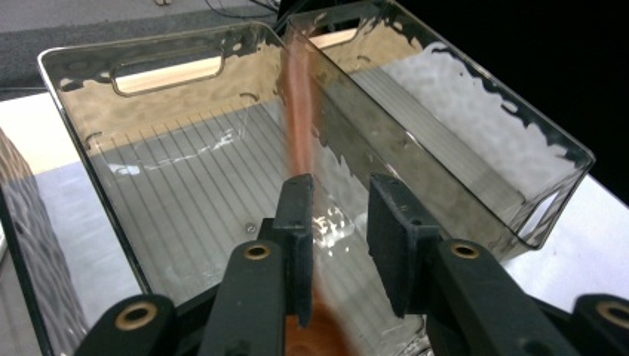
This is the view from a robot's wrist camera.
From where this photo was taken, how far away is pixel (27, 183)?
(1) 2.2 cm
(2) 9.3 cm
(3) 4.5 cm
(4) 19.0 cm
(4)
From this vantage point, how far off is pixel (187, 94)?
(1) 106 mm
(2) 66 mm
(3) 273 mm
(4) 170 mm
(3)
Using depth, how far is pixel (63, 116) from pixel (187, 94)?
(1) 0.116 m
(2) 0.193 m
(1)
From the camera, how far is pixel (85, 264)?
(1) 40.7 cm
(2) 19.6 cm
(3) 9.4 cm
(2)
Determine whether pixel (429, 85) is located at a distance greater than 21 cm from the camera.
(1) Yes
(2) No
(1)
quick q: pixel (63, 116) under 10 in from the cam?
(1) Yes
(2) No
(1)
